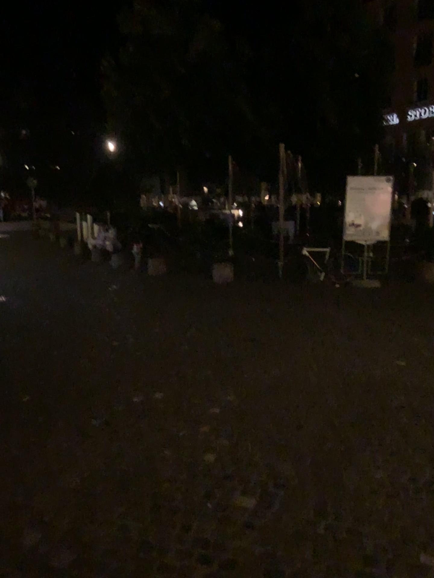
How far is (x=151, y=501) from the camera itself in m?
2.79

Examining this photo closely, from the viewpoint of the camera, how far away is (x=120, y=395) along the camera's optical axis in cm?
441

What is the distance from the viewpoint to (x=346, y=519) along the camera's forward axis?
2.58m

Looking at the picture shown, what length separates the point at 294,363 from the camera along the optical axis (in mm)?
4973

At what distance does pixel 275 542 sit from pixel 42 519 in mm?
1265

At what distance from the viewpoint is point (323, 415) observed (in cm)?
385

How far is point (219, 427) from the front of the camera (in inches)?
147

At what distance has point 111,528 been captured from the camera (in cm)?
254

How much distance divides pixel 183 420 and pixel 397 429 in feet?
5.37

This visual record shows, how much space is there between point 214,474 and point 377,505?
977 millimetres

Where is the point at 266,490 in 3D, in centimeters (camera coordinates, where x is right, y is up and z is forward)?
(30, -123, 287)

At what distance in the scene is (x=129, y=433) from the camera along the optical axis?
12.1ft

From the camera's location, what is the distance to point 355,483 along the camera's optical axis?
292 centimetres

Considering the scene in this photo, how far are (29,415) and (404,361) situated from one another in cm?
355

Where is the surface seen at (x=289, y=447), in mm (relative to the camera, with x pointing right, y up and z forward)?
(510, -1146, 3373)

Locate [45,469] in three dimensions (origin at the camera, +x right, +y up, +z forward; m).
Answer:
(-1.13, -1.23, 3.19)
